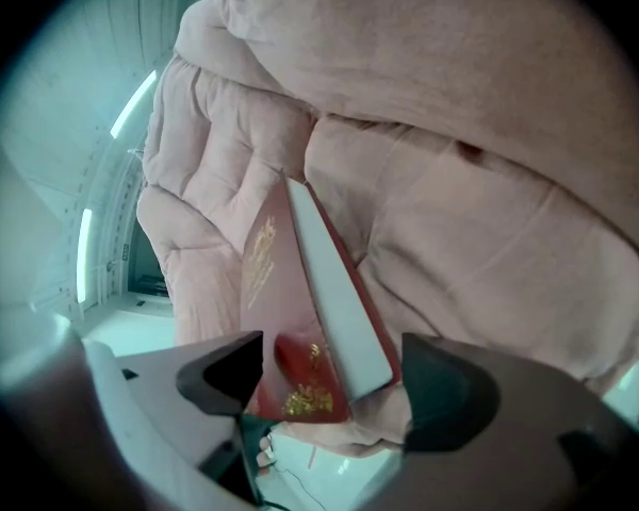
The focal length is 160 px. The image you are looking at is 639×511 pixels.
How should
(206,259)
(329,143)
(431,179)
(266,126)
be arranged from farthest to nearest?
(206,259) > (266,126) > (329,143) > (431,179)

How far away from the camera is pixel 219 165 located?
311mm

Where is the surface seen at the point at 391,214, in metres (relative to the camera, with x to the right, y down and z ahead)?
(0.048, -0.027, 0.099)

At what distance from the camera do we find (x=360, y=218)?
0.15 meters

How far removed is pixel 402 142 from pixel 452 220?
6.5 cm

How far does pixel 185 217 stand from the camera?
1.180ft

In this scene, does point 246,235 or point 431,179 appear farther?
point 246,235

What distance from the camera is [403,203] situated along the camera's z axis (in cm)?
8.8

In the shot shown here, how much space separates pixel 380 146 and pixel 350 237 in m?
0.10

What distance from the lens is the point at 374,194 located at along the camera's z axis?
11.7cm

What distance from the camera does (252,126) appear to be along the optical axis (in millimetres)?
235

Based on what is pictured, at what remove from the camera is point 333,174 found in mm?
160

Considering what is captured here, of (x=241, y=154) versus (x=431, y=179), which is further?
(x=241, y=154)

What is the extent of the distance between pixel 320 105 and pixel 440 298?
21.3 cm

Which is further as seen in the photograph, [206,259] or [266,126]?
[206,259]

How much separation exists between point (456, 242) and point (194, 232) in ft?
1.61

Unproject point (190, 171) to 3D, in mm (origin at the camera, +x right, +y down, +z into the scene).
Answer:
(-339, -214, 331)

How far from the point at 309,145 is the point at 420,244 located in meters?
0.21

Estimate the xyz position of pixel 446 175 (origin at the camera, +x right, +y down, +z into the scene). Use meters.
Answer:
(0.062, -0.040, 0.061)

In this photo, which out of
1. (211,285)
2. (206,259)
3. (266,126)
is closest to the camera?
(266,126)

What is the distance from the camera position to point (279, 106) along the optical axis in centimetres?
20.2

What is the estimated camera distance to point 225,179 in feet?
1.07

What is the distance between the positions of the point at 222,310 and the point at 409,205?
1.078ft
